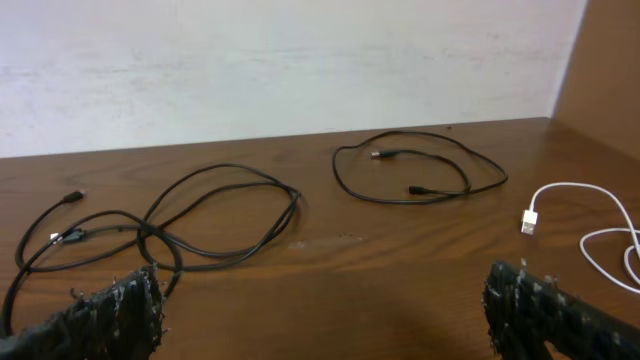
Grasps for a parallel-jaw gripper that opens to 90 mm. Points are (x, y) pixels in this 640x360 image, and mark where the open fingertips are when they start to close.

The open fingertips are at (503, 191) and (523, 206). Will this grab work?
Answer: No

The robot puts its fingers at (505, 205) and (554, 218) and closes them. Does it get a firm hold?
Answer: No

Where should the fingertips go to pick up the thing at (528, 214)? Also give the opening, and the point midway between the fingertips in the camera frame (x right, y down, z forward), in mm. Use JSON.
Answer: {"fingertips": [[510, 221], [544, 230]], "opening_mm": 34, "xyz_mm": [239, 53, 366]}

